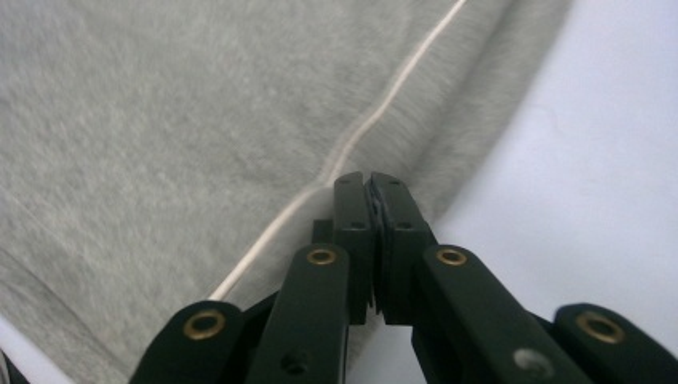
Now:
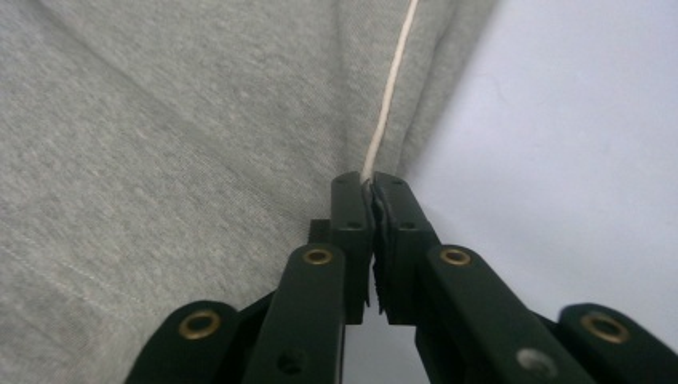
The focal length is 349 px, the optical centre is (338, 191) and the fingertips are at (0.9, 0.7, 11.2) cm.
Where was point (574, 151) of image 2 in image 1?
[630, 189]
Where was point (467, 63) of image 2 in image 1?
[526, 92]
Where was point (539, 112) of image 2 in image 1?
[596, 147]
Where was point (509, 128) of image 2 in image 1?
[564, 161]
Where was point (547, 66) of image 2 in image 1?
[607, 102]
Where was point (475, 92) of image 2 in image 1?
[532, 122]
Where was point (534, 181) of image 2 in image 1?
[587, 217]
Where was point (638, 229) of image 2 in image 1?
out of view
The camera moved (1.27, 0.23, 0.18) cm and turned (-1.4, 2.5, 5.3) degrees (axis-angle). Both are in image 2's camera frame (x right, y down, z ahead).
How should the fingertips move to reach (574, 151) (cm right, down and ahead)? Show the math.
Match in image 1: (630, 189)
Lens distortion: small
Without the rotation = (630, 189) rotated by (1.4, -2.5, -5.3) degrees = (604, 155)
Shift in x = 604 - 574 = 30 px
Pixels from centre = 604 - 338 = 266 px
Depth = (focal length × move right - pixels from centre × move ahead) / shift = (349 × 1.27 - 266 × 0.18) / 30 = (443.23 - 47.88) / 30 = 395.35 / 30 = 13.2 cm
Right of the camera = (x - centre x) × depth / focal length = (574 - 338) × 13.2 / 349 = 8.9 cm
Down from the camera = (y - centre y) × depth / focal length = (151 - 191) × 13.2 / 349 = -1.5 cm
Offset = (right, down, depth) - fingertips = (8.9, -1.5, 13.2) - (0.9, 0.7, 11.2) = (8.0, -2.2, 2.0) cm
Would closing now pinch that exact spot? no
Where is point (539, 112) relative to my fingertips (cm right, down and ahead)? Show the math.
Match in image 1: (596, 147)
Lens distortion: small
Without the rotation = (596, 147) rotated by (1.4, -2.5, -5.3) degrees = (569, 117)
Shift in x = 569 - 539 = 30 px
Pixels from centre = 569 - 338 = 231 px
Depth = (focal length × move right - pixels from centre × move ahead) / shift = (349 × 1.27 - 231 × 0.18) / 30 = (443.23 - 41.58) / 30 = 401.65 / 30 = 13.4 cm
Right of the camera = (x - centre x) × depth / focal length = (539 - 338) × 13.4 / 349 = 7.7 cm
Down from the camera = (y - centre y) × depth / focal length = (112 - 191) × 13.4 / 349 = -3.0 cm
Offset = (right, down, depth) - fingertips = (7.7, -3.0, 13.4) - (0.9, 0.7, 11.2) = (6.8, -3.7, 2.2) cm
Would closing now pinch that exact spot? no
